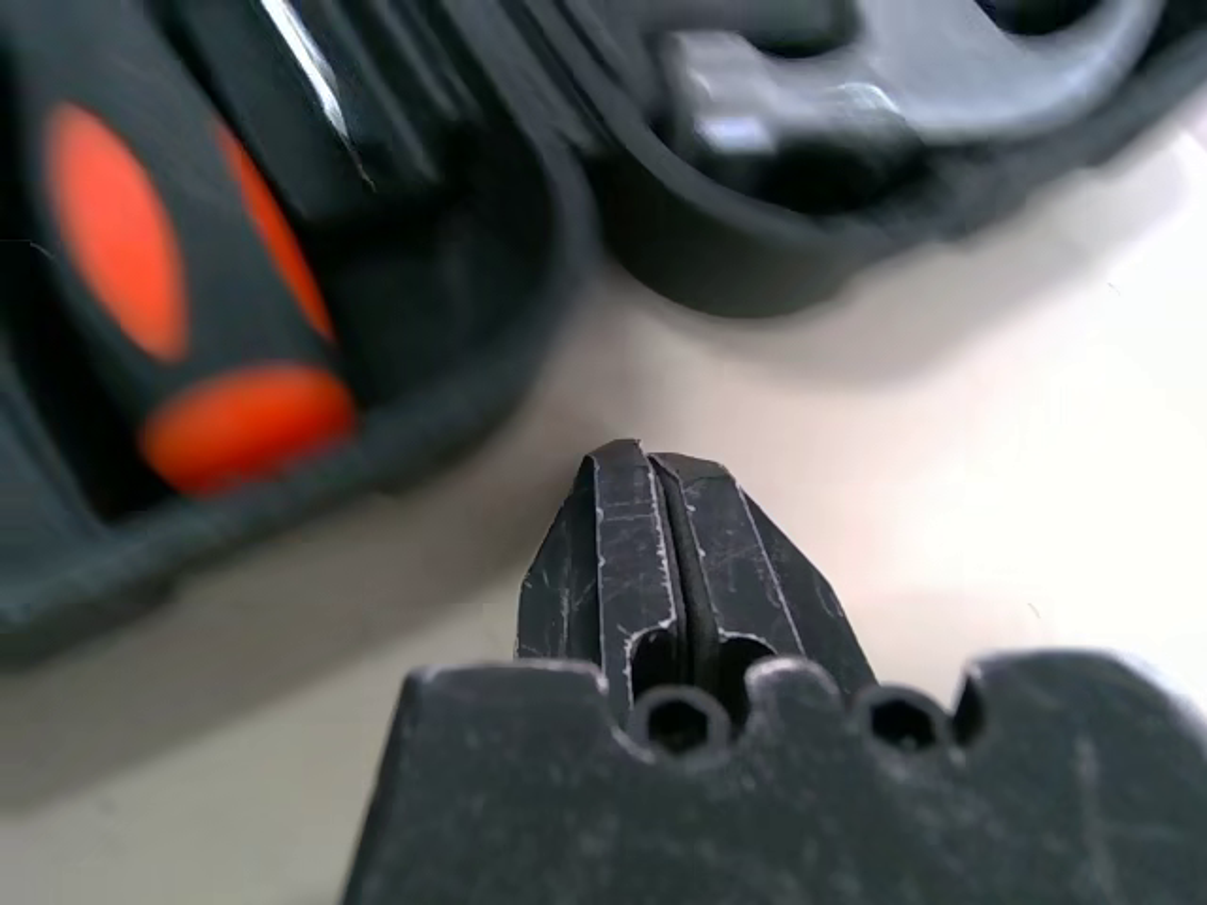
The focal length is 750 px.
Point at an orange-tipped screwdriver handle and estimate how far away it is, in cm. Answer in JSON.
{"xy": [168, 304], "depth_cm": 7.6}
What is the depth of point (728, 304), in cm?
11.0
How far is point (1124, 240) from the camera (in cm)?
14.0
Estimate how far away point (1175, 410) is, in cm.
12.7
